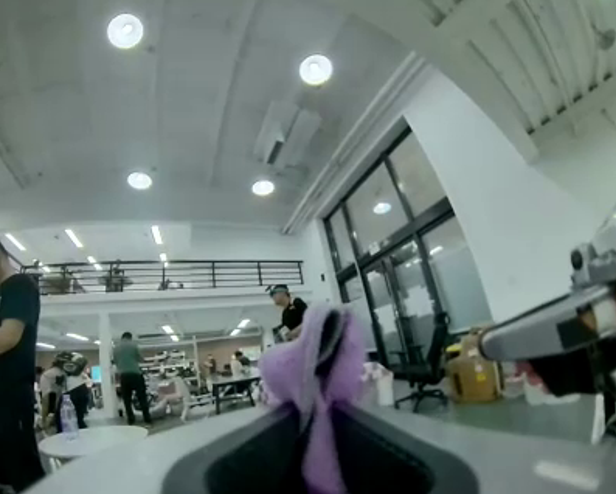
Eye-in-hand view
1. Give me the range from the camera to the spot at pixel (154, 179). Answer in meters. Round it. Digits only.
5.5
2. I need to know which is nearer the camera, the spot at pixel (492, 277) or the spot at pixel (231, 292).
spot at pixel (492, 277)
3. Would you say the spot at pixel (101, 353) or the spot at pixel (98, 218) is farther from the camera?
spot at pixel (98, 218)
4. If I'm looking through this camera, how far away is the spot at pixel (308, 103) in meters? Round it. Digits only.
4.7
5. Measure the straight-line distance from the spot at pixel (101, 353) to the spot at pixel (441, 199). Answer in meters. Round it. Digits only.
7.3
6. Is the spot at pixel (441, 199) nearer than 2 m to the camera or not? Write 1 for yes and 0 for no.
0
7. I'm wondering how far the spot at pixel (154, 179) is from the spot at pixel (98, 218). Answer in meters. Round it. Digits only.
1.9
